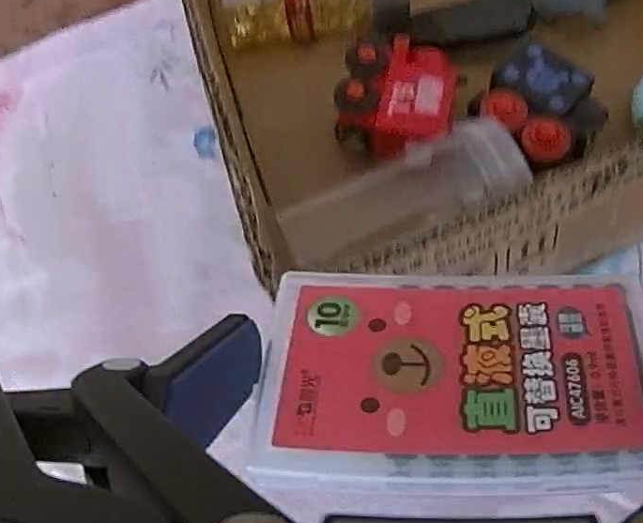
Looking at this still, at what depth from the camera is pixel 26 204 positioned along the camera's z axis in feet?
1.128

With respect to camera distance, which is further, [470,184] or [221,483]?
[470,184]

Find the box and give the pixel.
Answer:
[243,102]

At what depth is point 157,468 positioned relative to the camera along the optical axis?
0.077 metres

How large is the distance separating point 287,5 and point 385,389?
22.8 centimetres

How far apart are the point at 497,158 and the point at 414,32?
11.1 centimetres

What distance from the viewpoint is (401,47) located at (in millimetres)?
289

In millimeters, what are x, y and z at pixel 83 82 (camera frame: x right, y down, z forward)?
(-140, -97, 379)

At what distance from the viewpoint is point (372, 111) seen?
277mm

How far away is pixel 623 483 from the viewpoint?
0.127 meters

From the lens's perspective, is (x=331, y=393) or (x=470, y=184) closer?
(x=331, y=393)

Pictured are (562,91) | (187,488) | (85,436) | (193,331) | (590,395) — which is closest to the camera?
(187,488)

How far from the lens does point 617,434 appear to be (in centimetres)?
12.9

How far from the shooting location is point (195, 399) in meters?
0.122

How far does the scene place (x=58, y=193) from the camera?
0.343 metres

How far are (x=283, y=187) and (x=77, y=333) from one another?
0.375 feet

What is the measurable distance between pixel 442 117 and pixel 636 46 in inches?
4.75

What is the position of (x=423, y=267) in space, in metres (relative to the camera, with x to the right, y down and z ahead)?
(0.032, 0.002, 0.217)

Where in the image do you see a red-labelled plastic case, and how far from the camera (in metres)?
(464, 379), 0.142 metres
